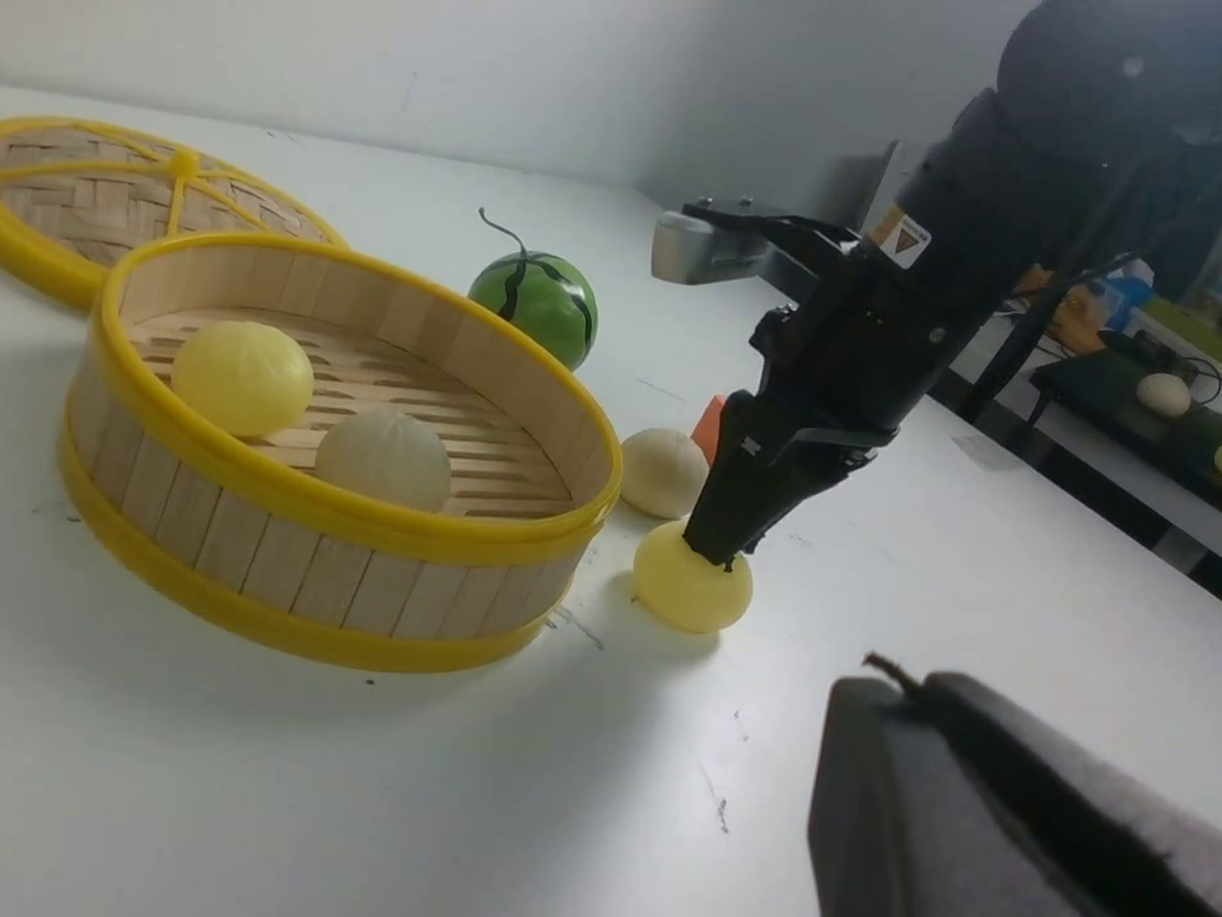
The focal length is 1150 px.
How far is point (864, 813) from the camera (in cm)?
9.9
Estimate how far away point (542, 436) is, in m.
0.549
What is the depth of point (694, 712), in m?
0.473
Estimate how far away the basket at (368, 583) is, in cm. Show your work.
Physical size ≈ 19.9 cm
Edges: (86, 351), (577, 562)
Apparent size = √((577 − 86)² + (562 − 351)²) = 534 px
Depth = focal length × physical size ÷ apparent size = 1150 × 19.9 ÷ 534 = 42.9 cm
